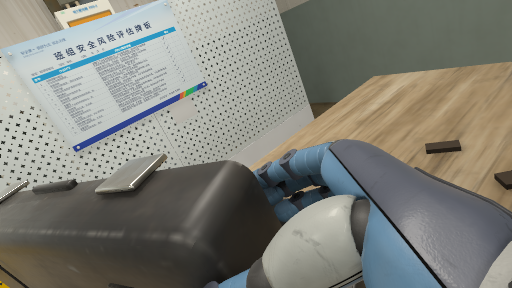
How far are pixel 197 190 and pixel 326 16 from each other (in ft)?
10.296

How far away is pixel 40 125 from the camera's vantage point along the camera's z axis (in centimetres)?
146.8

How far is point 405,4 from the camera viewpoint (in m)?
2.220

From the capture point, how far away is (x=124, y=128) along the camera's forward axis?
170.4 centimetres

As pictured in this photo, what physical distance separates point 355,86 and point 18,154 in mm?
2972

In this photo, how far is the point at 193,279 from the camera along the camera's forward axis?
0.112 metres

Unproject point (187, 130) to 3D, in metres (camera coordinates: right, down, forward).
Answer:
(-0.498, -0.098, 1.937)

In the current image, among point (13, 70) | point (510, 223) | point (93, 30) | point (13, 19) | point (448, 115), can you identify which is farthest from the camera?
point (13, 19)

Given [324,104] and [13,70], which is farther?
[324,104]

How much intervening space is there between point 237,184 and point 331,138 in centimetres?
76.2

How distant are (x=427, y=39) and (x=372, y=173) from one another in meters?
2.714

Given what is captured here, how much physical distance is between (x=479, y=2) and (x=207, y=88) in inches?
79.54

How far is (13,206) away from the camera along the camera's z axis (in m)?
0.248

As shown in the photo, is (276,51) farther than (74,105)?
Yes

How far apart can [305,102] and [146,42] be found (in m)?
1.473

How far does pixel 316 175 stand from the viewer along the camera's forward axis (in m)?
0.154

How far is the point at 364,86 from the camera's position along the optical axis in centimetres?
115.5

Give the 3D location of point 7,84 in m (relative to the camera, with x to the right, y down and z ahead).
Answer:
(-1.284, -0.308, 1.376)

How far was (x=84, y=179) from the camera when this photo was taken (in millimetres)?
1613

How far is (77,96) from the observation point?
1.542 metres

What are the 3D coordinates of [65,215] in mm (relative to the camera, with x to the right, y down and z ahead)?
(-126, 47, 176)

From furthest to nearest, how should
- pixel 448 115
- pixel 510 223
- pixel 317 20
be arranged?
1. pixel 317 20
2. pixel 448 115
3. pixel 510 223

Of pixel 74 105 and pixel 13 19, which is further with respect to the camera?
pixel 13 19
